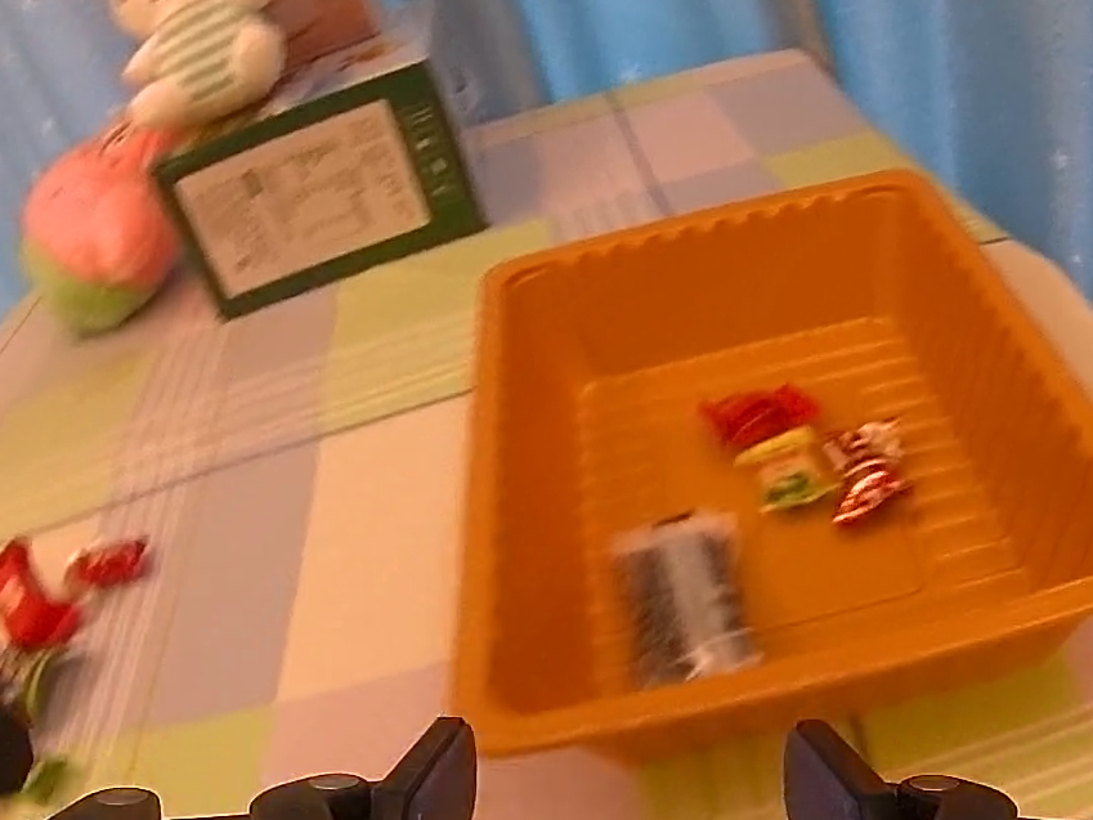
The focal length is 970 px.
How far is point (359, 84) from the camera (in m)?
0.548
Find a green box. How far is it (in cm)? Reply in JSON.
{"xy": [343, 174], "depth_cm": 58.3}
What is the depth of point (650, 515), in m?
0.399
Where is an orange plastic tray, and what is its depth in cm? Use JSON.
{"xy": [858, 290], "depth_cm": 45.0}
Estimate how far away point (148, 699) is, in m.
0.392
